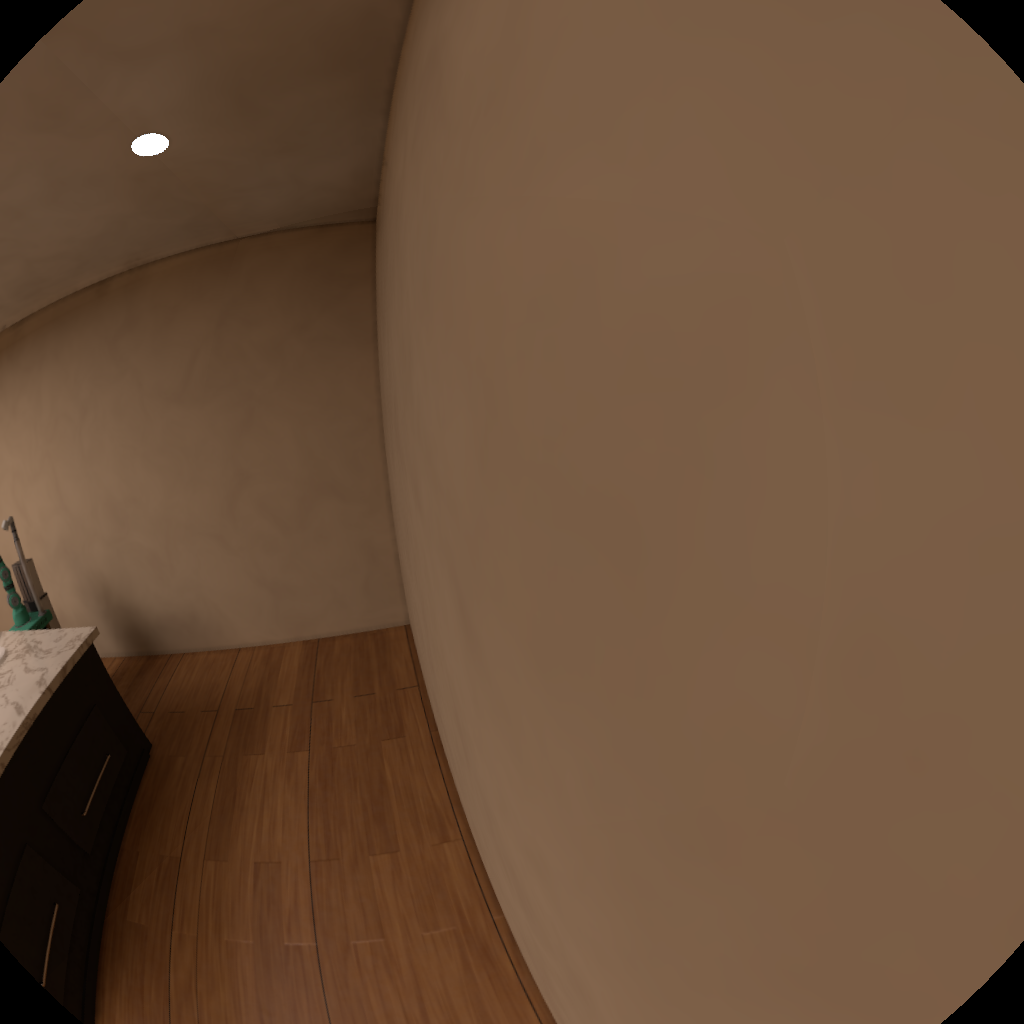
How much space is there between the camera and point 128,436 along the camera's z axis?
2.009 meters

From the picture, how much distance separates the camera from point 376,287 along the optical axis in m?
2.361

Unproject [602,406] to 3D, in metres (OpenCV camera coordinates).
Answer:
(0.030, -0.035, 0.128)

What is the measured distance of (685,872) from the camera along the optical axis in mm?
97

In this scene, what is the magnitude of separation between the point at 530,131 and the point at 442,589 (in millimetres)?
581

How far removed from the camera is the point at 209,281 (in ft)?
6.414

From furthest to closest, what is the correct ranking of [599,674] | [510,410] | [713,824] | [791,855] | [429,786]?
[429,786] → [510,410] → [599,674] → [713,824] → [791,855]

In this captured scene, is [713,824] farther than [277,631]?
No

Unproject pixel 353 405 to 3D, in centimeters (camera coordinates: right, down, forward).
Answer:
(-111.5, -74.9, 261.7)

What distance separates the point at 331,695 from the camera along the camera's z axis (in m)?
2.348

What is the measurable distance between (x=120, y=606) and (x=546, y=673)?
158.92 inches

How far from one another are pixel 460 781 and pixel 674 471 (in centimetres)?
151.6

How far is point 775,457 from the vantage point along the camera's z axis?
0.225 ft

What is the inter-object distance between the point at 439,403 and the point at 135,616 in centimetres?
384.6

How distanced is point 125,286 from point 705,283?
3.719m

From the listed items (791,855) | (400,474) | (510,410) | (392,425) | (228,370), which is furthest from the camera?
(228,370)

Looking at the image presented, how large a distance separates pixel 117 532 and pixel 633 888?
149.47 inches

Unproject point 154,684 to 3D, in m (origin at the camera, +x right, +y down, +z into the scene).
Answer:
(-2.871, 1.385, 2.110)

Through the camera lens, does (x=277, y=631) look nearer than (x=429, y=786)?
No

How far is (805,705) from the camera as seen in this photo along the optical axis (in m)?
0.063

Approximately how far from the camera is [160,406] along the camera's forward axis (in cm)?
206.9

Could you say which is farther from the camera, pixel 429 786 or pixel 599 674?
pixel 429 786

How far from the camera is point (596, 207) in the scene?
10.5 centimetres
